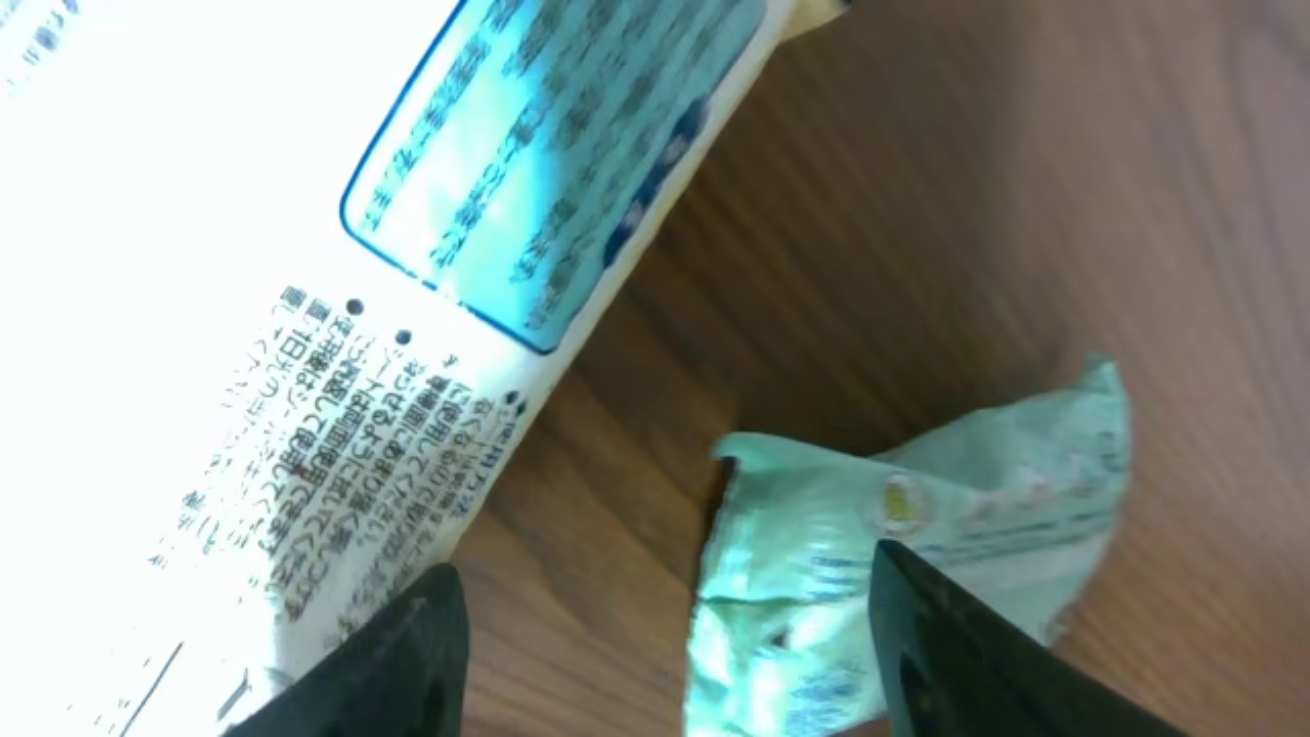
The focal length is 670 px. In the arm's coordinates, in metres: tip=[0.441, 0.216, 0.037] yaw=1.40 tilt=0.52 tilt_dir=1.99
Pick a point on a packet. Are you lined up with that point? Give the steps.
Packet: pixel (922, 514)
Going straight down, the gripper lands at: (558, 511)
Offset right in the image: about 0.070 m
Offset up in the image: about -0.002 m
Image right, in the arm's axes = (cos(yaw), sin(yaw)) = (cos(1.40), sin(1.40)) = (0.170, 0.985)
Image up, in the arm's axes = (-sin(yaw), cos(yaw)) = (-0.985, 0.170)
Move = offset right * image right + offset up * image up = 0.070 * (0.170, 0.985) + (-0.002) * (-0.985, 0.170) = (0.014, 0.069) m
Target = tip + move = (0.441, 0.216) + (0.014, 0.069) = (0.455, 0.285) m
Distance to move = sqrt(0.014^2 + 0.069^2) = 0.070 m
Lined up (within 0.02 m)? 0.070 >= 0.02, so no
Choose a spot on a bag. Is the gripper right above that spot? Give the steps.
Bag: pixel (310, 269)
Going straight down, the gripper lands at: (558, 511)
Offset right in the image: about -0.041 m
Offset up in the image: about 0.048 m
Image right, in the arm's axes = (cos(yaw), sin(yaw)) = (cos(1.40), sin(1.40)) = (0.170, 0.985)
Image up, in the arm's axes = (-sin(yaw), cos(yaw)) = (-0.985, 0.170)
Move = offset right * image right + offset up * image up = -0.041 * (0.170, 0.985) + 0.048 * (-0.985, 0.170) = (-0.054, -0.032) m
Target = tip + move = (0.441, 0.216) + (-0.054, -0.032) = (0.387, 0.184) m
Distance to move = sqrt((-0.054)^2 + (-0.032)^2) = 0.063 m
Lined up (within 0.02 m)? 0.063 >= 0.02, so no
